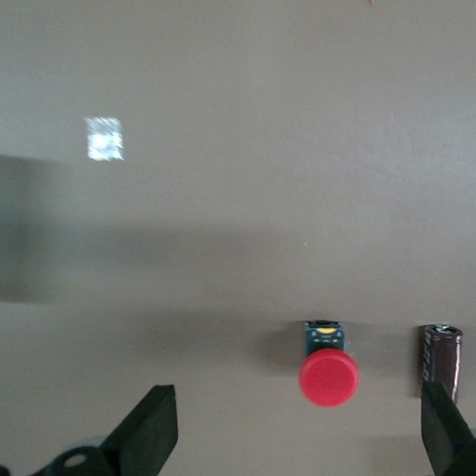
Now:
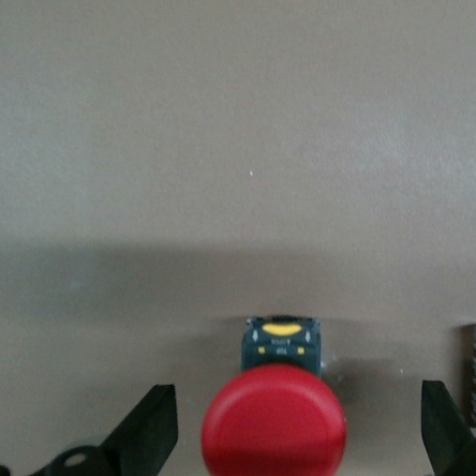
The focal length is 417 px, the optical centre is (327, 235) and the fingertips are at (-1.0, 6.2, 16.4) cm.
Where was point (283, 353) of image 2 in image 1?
[326, 342]
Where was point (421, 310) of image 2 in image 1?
[397, 317]
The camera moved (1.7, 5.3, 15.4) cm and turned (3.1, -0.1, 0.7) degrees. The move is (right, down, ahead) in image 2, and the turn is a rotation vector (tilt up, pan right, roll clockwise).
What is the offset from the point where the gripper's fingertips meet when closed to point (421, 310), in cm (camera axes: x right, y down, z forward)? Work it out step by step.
Match in image 1: (397, 317)
Lens distortion: small
With the camera's turn undone = (397, 317) rotated by (-3.1, 0.1, -0.7) degrees = (400, 340)
Parallax in y = 340 - 310 = 30 px
Pixels from centre = 340 - 235 = 105 px
Depth = (focal length × move down - pixels from centre × move ahead) / parallax = (417 × 5.3 - 105 × 15.4) / 30 = (2210.1 - 1617) / 30 = 593.1 / 30 = 19.8 cm
Right of the camera = (x - centre x) × depth / focal length = (421 - 327) × 19.8 / 417 = 4.5 cm
Down from the camera = (y - centre y) × depth / focal length = (310 - 235) × 19.8 / 417 = 3.6 cm
From the fingertips = (right, down, depth) - fingertips = (4.5, 3.6, 19.8) - (-1.0, 6.2, 16.4) = (5.5, -2.6, 3.4) cm
Between the fingers? no
